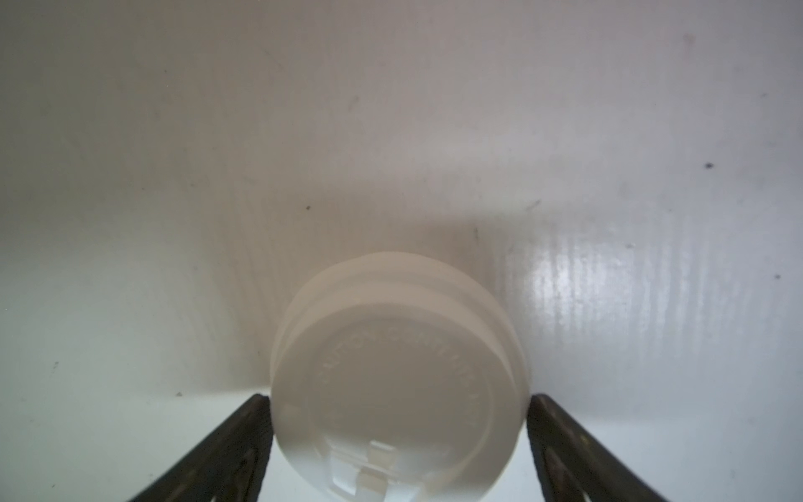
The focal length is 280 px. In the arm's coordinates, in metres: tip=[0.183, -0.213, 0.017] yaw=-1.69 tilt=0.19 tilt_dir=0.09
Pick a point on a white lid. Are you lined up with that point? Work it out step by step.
White lid: pixel (414, 436)
Where the gripper would land: (401, 409)
Gap right in the image ≈ 0.004 m
Gap up in the image ≈ 0.006 m (measured in the arm's xy plane; from this camera angle, the point appears below the landing spot)
Image right, in the arm's axes = (cos(yaw), sin(yaw)) = (cos(-1.69), sin(-1.69)) = (-0.119, -0.993)
Image up, in the arm's axes = (-sin(yaw), cos(yaw)) = (0.993, -0.119)
Move = gap right × image right + gap up × image up = 0.004 × (-0.119, -0.993) + 0.006 × (0.993, -0.119) = (0.005, -0.005) m
Goal = tip + move = (0.183, -0.213) + (0.005, -0.005) = (0.188, -0.218) m
Length of the move = √(0.005² + (-0.005)²) = 0.007 m
Lined up (within 0.02 m)? 0.007 < 0.02, so yes
